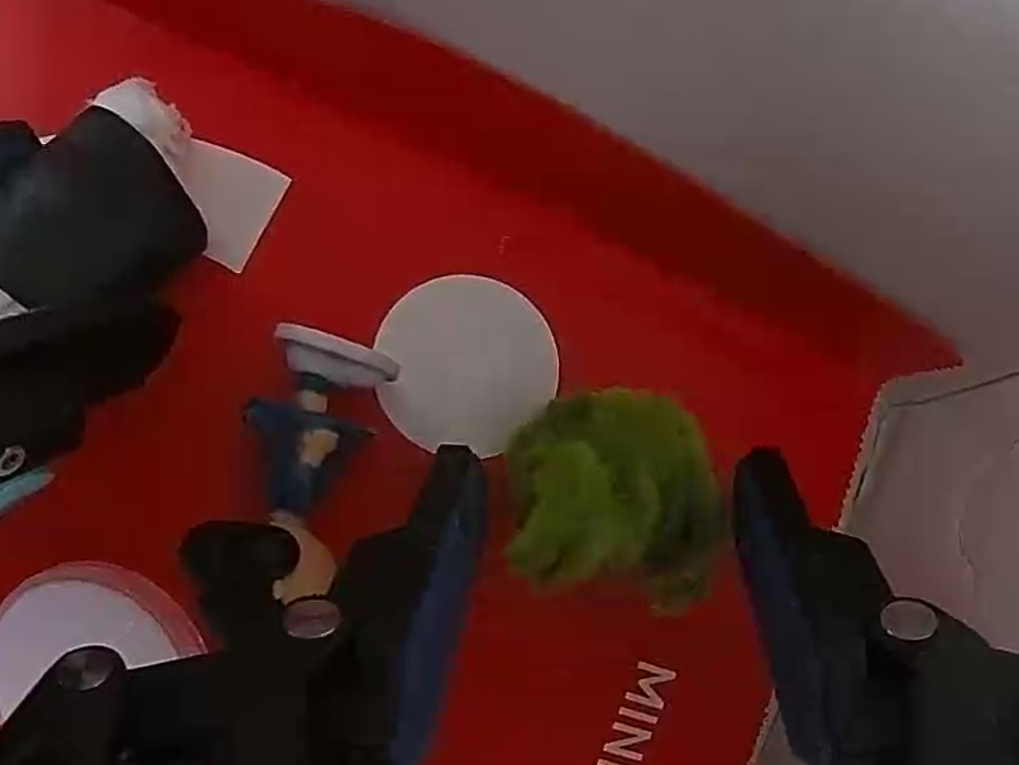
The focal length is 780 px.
Can you estimate how wide the fuzzy green toy seen at (612, 478) actually is in millimeters?
29
Looking at this photo, what's the depth of the white disc seen at (472, 347) in millimeters?
131
How far is the white disc seen at (472, 347) to the fuzzy green toy seen at (612, 478) in millimeters?
39
